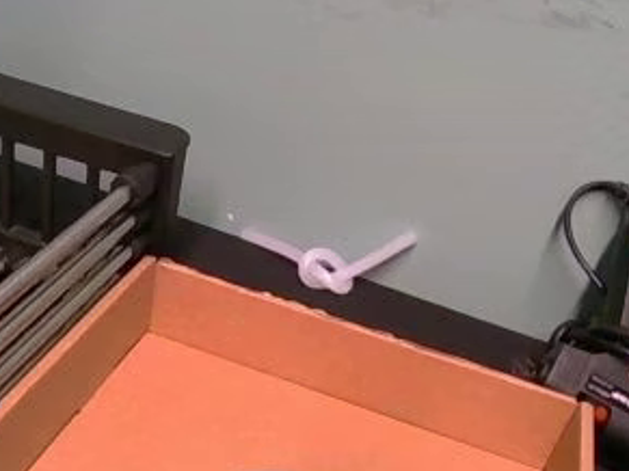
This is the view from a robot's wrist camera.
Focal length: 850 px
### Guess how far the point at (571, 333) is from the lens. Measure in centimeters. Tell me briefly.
38.5 cm, roughly.

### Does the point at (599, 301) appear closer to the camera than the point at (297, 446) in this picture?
no

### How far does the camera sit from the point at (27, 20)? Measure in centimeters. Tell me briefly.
Roughly 48.3 cm.

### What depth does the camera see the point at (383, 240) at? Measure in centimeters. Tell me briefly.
It's 46.4 cm away.

